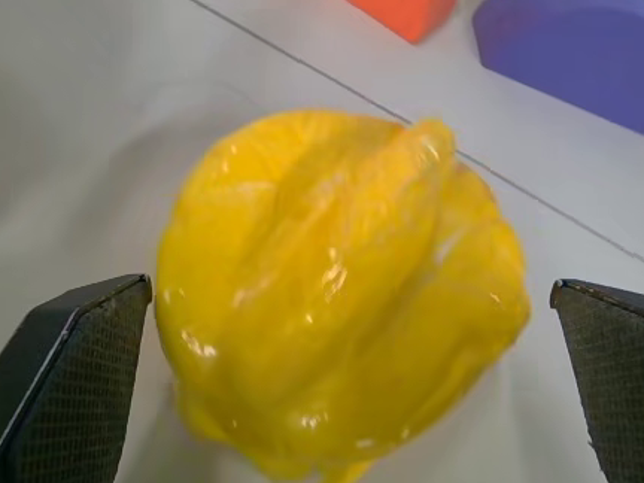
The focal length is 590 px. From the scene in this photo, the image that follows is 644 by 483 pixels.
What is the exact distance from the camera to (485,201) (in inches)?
4.26

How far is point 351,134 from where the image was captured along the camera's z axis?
0.10 metres

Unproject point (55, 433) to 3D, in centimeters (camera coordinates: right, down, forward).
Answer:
(-3.0, 2.2, 6.3)

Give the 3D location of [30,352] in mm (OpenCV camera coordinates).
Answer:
(-34, 13, 66)

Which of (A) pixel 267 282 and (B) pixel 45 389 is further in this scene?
(A) pixel 267 282

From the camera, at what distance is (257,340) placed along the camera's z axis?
84mm

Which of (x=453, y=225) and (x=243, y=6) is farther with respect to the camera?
(x=243, y=6)

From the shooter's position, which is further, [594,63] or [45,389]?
[594,63]

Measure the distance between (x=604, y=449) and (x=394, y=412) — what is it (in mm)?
31

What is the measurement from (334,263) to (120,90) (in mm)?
112

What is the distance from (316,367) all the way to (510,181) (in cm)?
16.1

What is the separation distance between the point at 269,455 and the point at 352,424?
0.051 feet

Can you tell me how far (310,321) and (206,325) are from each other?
0.02 meters

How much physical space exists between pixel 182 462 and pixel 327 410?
3.6 cm

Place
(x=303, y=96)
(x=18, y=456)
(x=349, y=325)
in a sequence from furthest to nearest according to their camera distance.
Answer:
(x=303, y=96), (x=349, y=325), (x=18, y=456)

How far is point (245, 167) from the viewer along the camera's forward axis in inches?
3.80

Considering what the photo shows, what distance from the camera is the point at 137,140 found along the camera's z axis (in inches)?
6.14

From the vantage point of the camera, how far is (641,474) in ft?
0.25

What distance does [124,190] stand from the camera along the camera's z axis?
14.3cm

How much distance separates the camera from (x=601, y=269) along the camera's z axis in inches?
8.18

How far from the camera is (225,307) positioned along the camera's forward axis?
0.09 metres

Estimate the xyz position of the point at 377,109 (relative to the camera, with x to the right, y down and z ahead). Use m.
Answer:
(0.020, -0.048, 0.219)

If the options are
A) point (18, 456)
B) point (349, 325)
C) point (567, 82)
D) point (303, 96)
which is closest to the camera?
point (18, 456)
